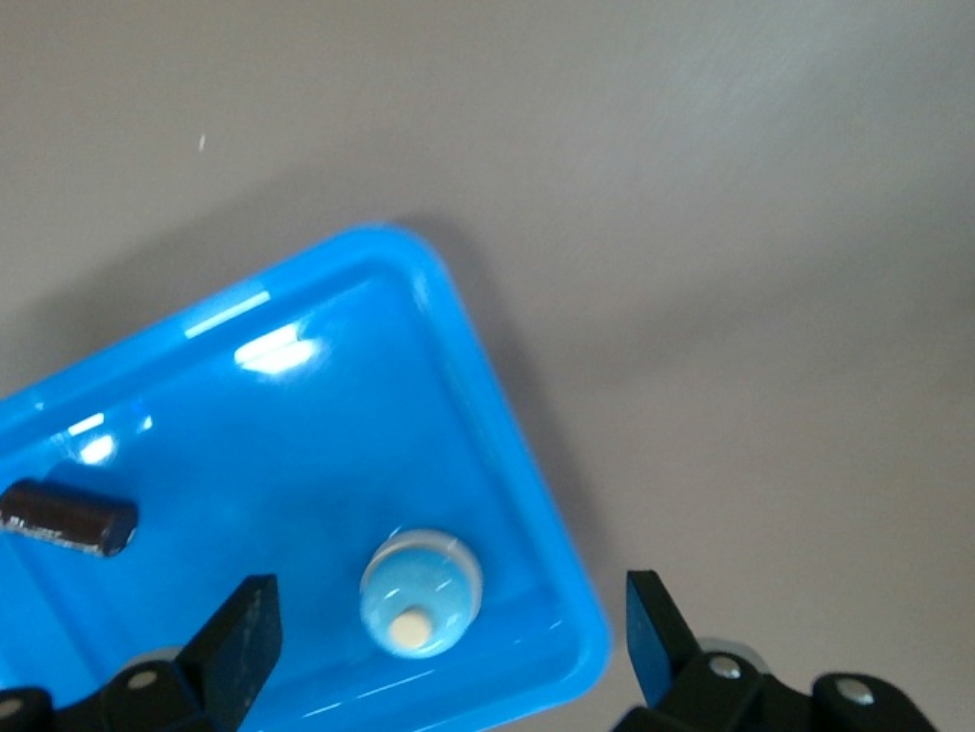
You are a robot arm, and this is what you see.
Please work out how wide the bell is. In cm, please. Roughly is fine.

about 6 cm

